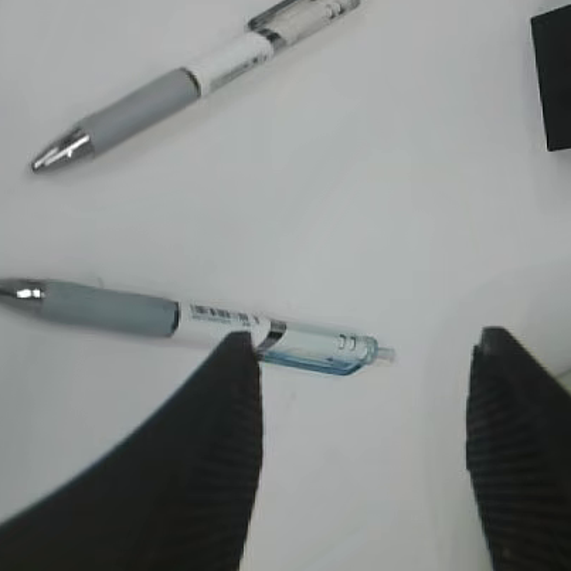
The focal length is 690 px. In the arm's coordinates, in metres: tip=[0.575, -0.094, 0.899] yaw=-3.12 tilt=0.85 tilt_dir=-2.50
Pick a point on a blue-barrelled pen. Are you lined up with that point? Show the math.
Blue-barrelled pen: pixel (176, 313)
Going straight down, the gripper lands at: (97, 302)
Error right in the image: about 0.023 m
Error up in the image: about -0.005 m
Image right, in the arm's axes = (cos(yaw), sin(yaw)) = (cos(-3.12), sin(-3.12)) = (-1.000, -0.022)
Image up, in the arm's axes = (-sin(yaw), cos(yaw)) = (0.022, -1.000)
Move = error right * image right + error up * image up = 0.023 * (-1.000, -0.022) + (-0.005) * (0.022, -1.000) = (-0.023, 0.004) m
Target = tip + move = (0.575, -0.094) + (-0.023, 0.004) = (0.552, -0.090) m
Length of the move = sqrt((-0.023)^2 + 0.004^2) = 0.023 m
Lined up (within 0.02 m)? 0.023 >= 0.02, so no
